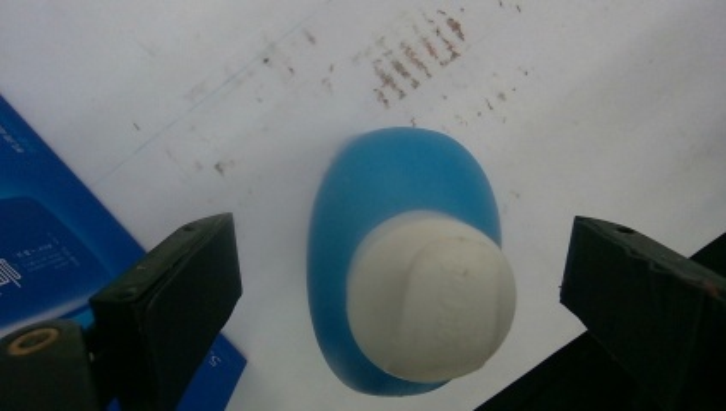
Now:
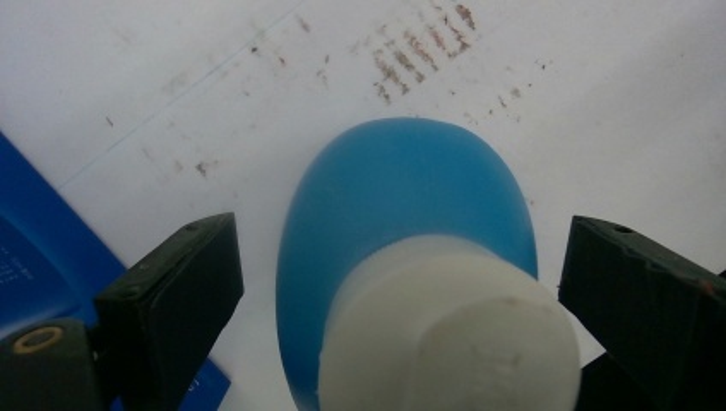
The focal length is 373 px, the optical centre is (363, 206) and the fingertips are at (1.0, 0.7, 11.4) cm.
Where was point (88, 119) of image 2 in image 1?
[117, 124]
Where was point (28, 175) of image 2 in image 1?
[65, 175]
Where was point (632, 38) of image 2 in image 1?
[606, 46]
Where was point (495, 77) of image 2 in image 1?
[483, 83]
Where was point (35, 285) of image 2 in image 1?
[81, 271]
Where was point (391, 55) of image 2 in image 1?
[389, 64]
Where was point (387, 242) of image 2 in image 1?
[390, 215]
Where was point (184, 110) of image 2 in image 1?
[203, 115]
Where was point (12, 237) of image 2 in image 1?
[60, 229]
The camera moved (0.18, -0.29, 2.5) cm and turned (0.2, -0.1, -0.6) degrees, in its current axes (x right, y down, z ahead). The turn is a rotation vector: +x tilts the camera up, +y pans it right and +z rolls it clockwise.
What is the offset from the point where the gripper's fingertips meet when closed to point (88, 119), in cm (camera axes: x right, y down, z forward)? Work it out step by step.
Same point in image 1: (117, 124)
Lens distortion: small
Without the rotation = (117, 124) rotated by (-0.2, 0.1, 0.6) degrees = (119, 123)
Disparity in x = 119 − 88 = 31 px
Pixels from centre = 119 − 363 = -244 px
Depth = (focal length × move right − pixels from centre × move ahead) ÷ disparity = (373 × 0.18 − (-244) × 2.5) ÷ 31 = (67.14 − (-610)) ÷ 31 = 677.14 ÷ 31 = 21.8 cm
Right of the camera ≈ -16.3 cm
Down from the camera ≈ -5.2 cm
Offset = (right, down, depth) − fingertips = (-16.3, -5.2, 21.8) − (1.0, 0.7, 11.4) = (-17.3, -5.9, 10.4) cm
Is that point where the fingertips would close? no
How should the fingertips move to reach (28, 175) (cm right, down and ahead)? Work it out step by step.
Same point in image 1: (65, 175)
Lens distortion: small
Without the rotation = (65, 175) rotated by (-0.2, 0.1, 0.6) degrees = (66, 173)
Disparity in x = 66 − 28 = 38 px
Pixels from centre = 66 − 363 = -297 px
Depth = (focal length × move right − pixels from centre × move ahead) ÷ disparity = (373 × 0.18 − (-297) × 2.5) ÷ 38 = (67.14 − (-742.5)) ÷ 38 = 809.64 ÷ 38 = 21.3 cm
Right of the camera ≈ -19.4 cm
Down from the camera ≈ -1.8 cm
Offset = (right, down, depth) − fingertips = (-19.4, -1.8, 21.3) − (1.0, 0.7, 11.4) = (-20.4, -2.5, 9.9) cm
Is that point where the fingertips would close? no
